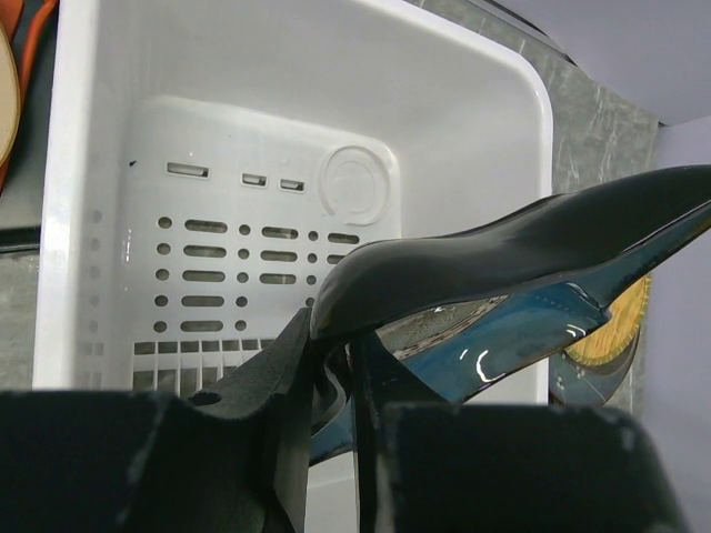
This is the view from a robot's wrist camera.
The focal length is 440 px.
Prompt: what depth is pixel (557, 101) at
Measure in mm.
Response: 564 mm

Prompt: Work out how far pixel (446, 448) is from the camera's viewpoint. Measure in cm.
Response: 3.2 cm

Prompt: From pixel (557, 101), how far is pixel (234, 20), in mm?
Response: 481 mm

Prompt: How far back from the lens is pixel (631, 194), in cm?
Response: 13.7 cm

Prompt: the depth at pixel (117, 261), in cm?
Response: 29.1 cm

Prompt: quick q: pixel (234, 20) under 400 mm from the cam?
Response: yes

